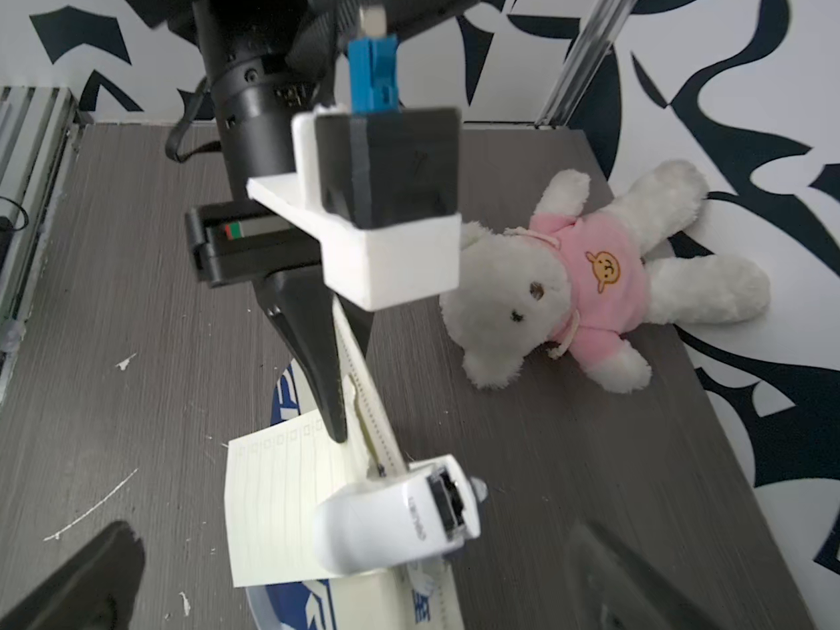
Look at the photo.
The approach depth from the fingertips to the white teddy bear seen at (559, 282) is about 30.7cm.
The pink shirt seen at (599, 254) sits 42.7cm from the gripper's fingertips.
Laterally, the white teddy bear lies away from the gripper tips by 17.1cm to the right.
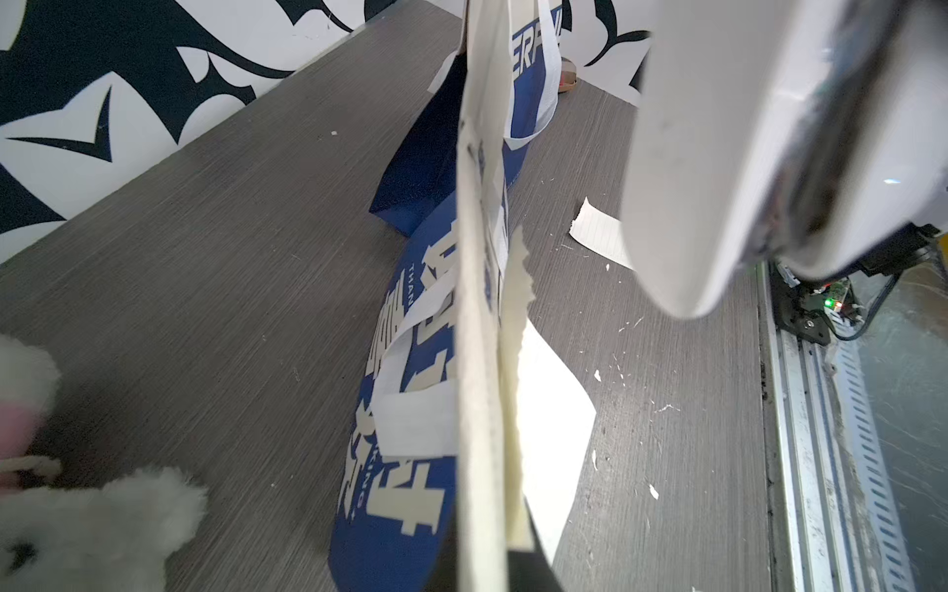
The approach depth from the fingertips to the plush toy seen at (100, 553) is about 3.4cm.
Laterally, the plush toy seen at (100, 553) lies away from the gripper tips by 20.1cm to the left.
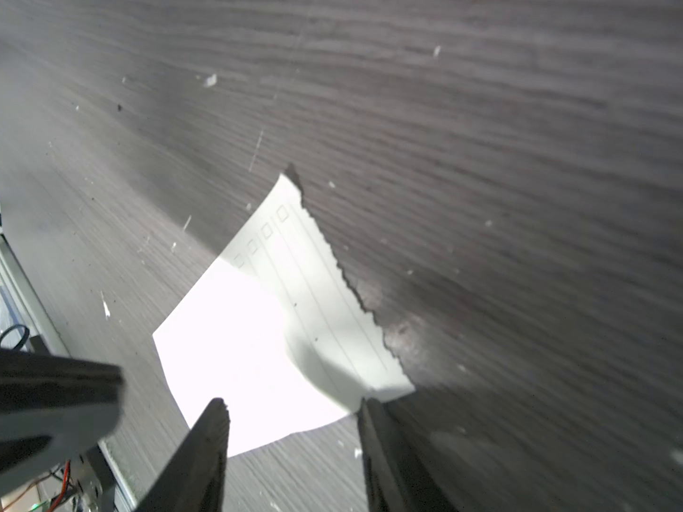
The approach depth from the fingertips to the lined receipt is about 2.8cm.
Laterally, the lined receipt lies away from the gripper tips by 1.3cm to the left.
